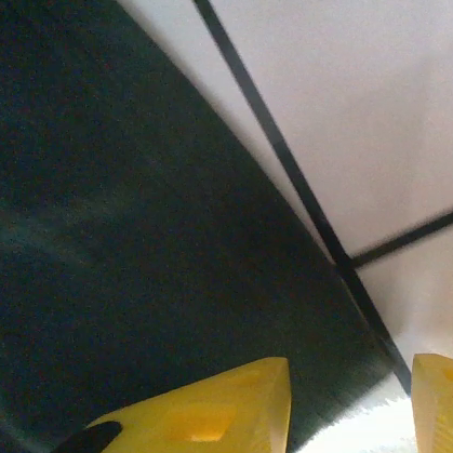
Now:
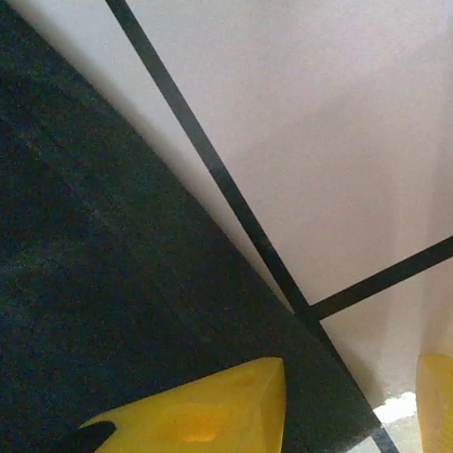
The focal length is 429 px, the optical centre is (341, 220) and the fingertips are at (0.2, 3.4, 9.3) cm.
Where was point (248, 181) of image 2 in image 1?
[303, 151]
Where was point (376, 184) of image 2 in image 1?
[413, 150]
